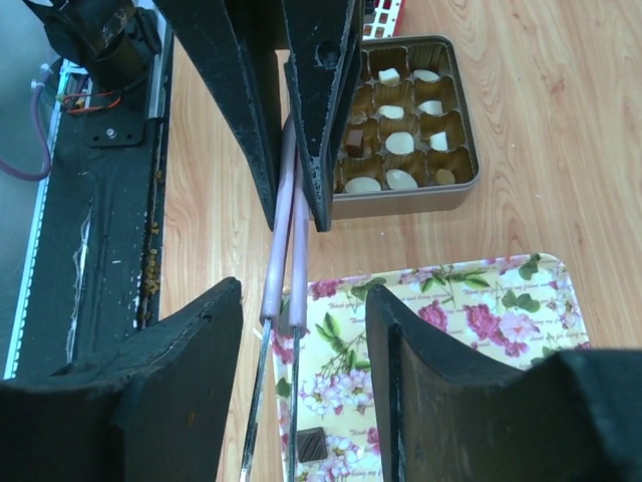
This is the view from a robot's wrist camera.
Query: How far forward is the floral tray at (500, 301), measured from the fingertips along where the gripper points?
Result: 14.4 centimetres
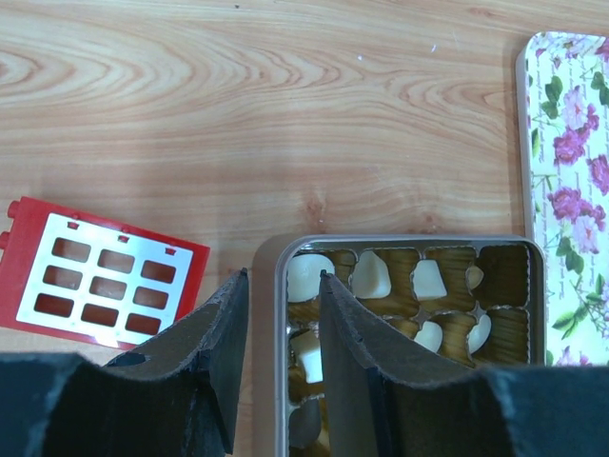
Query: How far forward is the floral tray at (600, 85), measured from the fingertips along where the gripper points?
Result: 24.8 centimetres
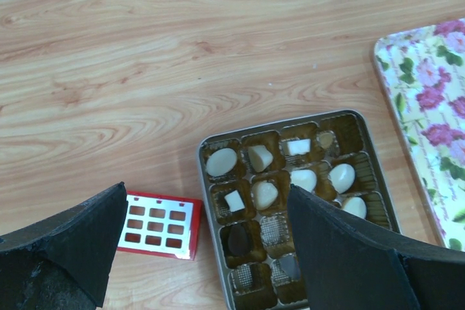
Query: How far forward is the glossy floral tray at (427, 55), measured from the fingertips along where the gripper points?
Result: 25.3 centimetres
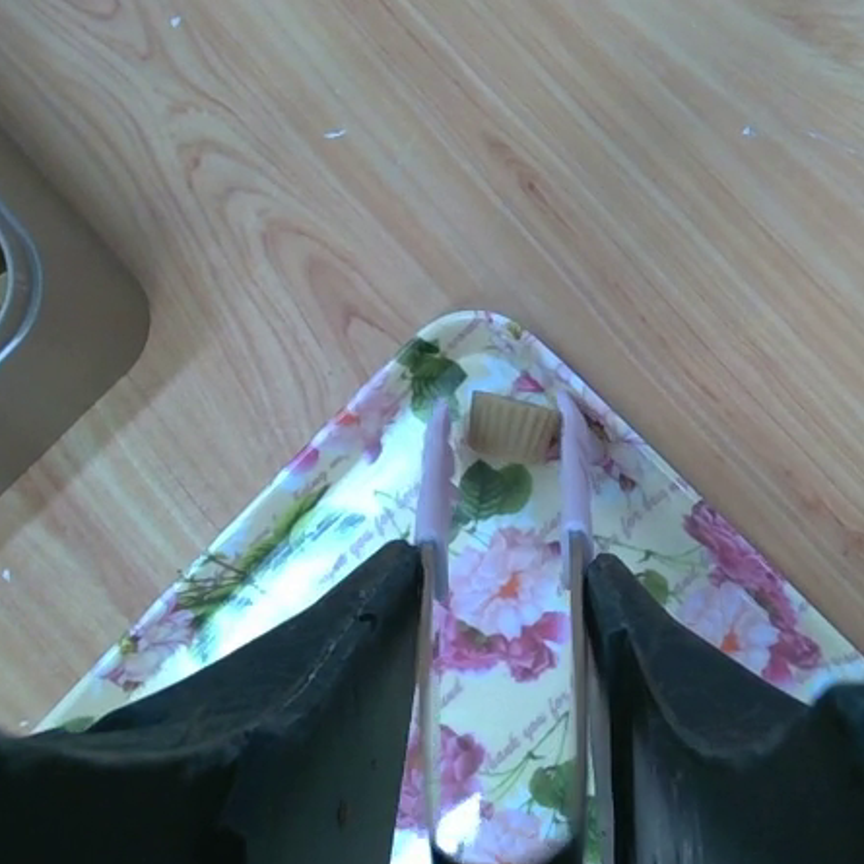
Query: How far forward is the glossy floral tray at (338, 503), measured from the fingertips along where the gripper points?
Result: 7.0 centimetres
